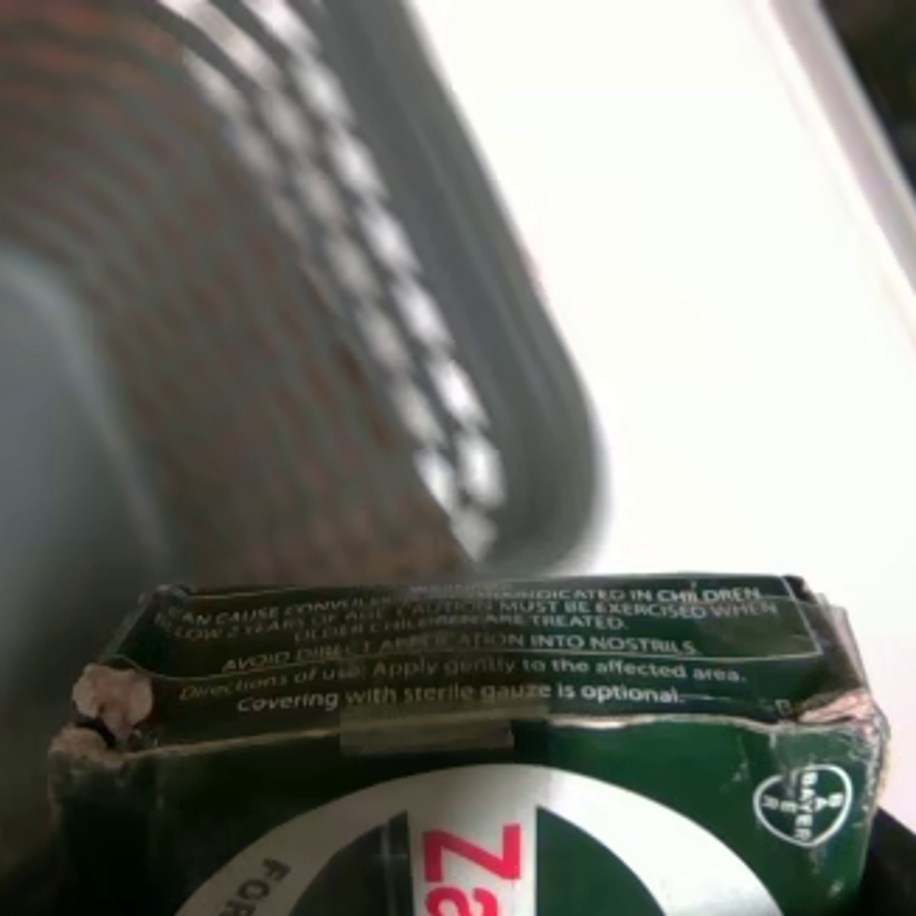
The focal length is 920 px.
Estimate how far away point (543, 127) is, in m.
0.56
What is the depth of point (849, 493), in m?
0.57
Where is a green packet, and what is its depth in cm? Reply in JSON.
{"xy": [473, 796], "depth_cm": 6.6}
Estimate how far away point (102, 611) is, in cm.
45.2
